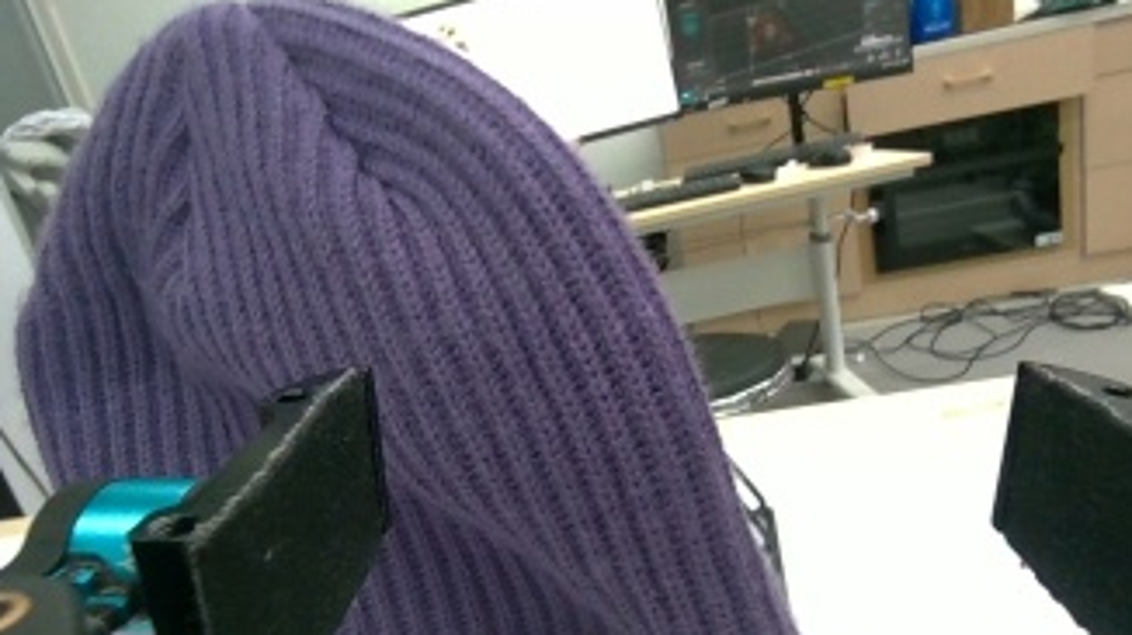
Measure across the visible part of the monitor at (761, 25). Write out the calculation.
Real span ≈ 52.6 cm
Endpoints: (673, 39), (906, 4)
Span in the image = sqrt((906 - 673)^2 + (39 - 4)^2) = 236 px
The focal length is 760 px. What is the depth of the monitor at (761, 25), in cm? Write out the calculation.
Depth = focal length * real span / span in the image = 760 * 52.6 / 236 = 169.4 cm
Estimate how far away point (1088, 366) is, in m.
1.96
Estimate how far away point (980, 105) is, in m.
2.32
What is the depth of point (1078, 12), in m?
2.25
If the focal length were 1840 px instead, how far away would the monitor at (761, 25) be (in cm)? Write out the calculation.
Depth = focal length * real span / span in the image = 1840 * 52.6 / 236 = 410.1 cm
